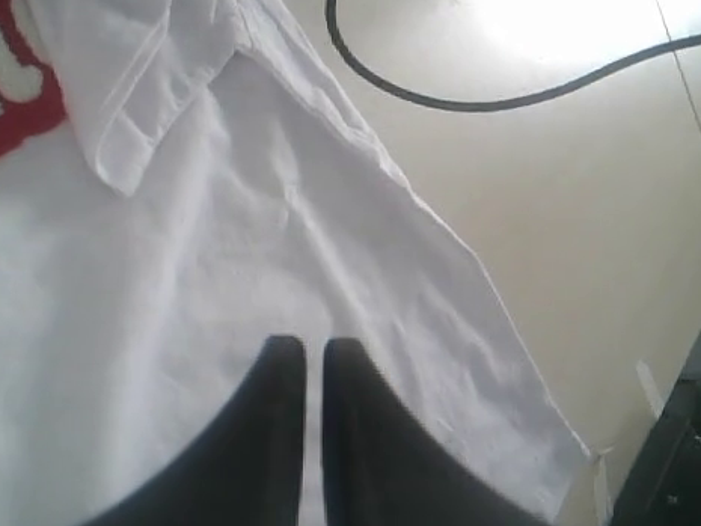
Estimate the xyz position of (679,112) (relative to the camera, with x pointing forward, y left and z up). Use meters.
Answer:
(0.769, -0.337, 0.155)

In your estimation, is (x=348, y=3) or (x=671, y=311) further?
(x=671, y=311)

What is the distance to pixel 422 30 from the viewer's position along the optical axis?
1.598 ft

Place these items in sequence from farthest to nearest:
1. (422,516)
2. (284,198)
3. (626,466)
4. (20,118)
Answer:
(626,466) → (284,198) → (20,118) → (422,516)

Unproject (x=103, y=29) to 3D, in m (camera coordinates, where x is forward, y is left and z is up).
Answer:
(0.300, 0.102, 0.096)

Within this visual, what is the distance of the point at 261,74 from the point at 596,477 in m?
0.391

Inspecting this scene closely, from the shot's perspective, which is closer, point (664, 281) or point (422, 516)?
point (422, 516)

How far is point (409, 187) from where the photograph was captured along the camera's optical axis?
446 millimetres

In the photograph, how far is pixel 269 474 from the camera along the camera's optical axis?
0.245 feet

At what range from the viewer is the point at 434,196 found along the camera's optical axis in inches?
18.63

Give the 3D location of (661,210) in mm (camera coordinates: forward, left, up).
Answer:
(707, -291, 50)

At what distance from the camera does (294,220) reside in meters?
0.380

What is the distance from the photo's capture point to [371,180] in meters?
0.420

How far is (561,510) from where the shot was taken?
0.527 metres

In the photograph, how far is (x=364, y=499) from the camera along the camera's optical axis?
2.77 inches

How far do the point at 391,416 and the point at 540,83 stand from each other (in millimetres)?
539

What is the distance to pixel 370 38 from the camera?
45.0 centimetres

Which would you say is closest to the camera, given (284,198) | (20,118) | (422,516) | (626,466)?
(422,516)

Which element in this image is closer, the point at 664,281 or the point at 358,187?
the point at 358,187

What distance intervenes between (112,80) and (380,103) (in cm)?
18.8

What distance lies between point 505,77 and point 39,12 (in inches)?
13.99

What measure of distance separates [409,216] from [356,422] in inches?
14.14

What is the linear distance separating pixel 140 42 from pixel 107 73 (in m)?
0.020
